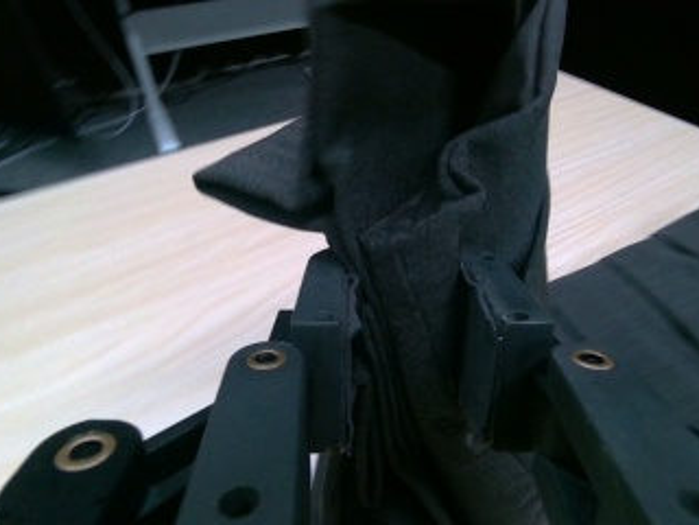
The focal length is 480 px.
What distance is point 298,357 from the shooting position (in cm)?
7.2

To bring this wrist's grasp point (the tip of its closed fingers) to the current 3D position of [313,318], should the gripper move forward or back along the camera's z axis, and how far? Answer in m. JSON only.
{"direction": "back", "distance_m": 0.035}

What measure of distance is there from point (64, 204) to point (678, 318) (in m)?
0.50

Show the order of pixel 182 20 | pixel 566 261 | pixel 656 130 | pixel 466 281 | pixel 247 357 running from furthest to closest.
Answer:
1. pixel 182 20
2. pixel 656 130
3. pixel 566 261
4. pixel 466 281
5. pixel 247 357

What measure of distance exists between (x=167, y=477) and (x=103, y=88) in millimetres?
2390

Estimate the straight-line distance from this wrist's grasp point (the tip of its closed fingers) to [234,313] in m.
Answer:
0.23

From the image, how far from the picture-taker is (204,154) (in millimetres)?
491

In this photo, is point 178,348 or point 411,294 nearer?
point 411,294

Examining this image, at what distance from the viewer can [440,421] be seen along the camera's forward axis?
10.2 centimetres

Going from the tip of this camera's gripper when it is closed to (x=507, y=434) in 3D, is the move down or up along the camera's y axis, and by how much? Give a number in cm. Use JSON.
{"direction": "down", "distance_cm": 2.2}

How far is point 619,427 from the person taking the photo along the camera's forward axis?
56 millimetres

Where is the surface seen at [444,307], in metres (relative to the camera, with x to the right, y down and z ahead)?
(0.019, 0.009, 0.096)

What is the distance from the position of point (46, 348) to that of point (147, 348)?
0.216 feet

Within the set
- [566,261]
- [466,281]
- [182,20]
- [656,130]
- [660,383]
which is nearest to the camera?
[466,281]

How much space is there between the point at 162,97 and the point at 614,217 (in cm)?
223.9

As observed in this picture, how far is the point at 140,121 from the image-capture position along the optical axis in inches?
77.89

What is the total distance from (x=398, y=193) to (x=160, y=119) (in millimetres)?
2067

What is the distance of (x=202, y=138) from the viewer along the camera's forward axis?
1.91 m

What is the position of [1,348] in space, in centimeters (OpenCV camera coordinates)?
(-22.6, 5.6, 31.2)

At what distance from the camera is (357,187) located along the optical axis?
10.1cm

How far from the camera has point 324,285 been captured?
9.0cm

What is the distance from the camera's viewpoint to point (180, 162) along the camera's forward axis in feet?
1.57

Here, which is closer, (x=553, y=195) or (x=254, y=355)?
(x=254, y=355)

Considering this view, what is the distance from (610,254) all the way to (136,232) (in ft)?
1.24

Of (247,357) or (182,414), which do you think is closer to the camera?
(247,357)

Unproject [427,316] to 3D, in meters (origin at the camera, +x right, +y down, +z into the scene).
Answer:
(0.016, 0.011, 0.096)

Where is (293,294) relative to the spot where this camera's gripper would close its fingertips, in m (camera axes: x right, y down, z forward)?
(-0.052, 0.015, 0.227)
